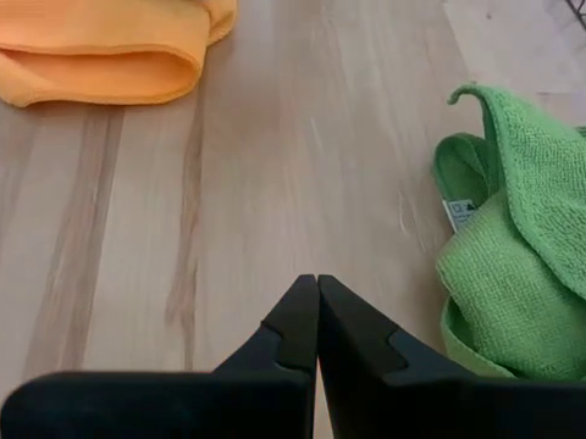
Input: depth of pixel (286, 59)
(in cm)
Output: 27.3 cm.
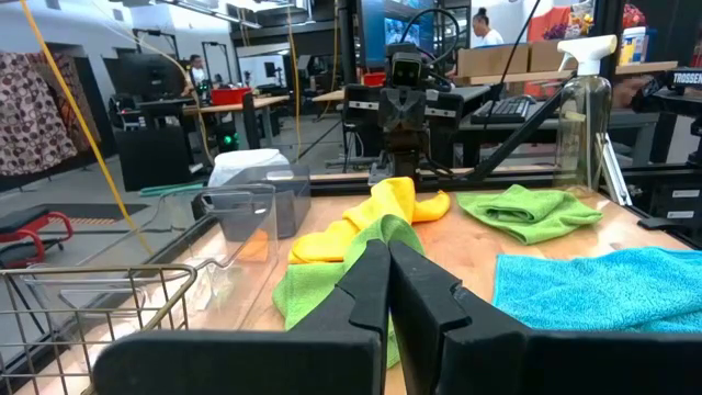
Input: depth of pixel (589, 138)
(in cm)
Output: 63.1 cm.
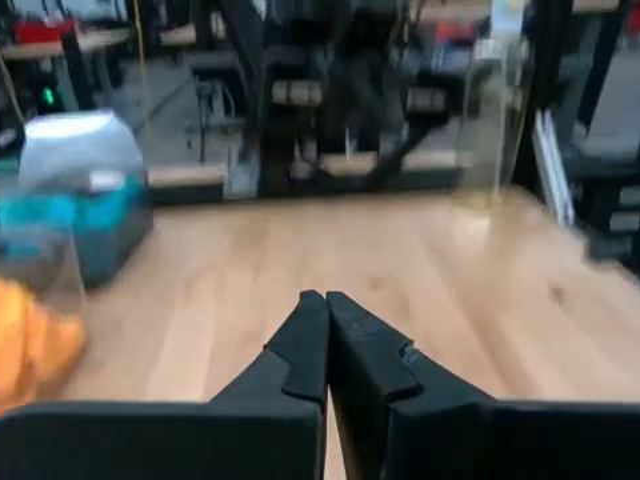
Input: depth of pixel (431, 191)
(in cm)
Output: 66.9 cm.
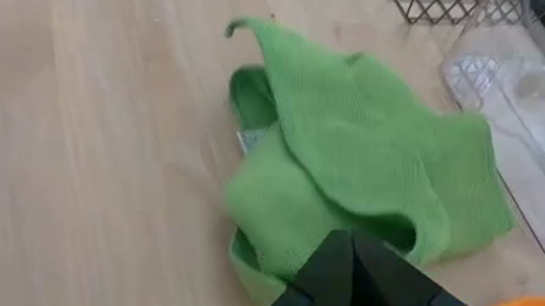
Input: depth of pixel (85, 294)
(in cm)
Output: 19.7 cm.
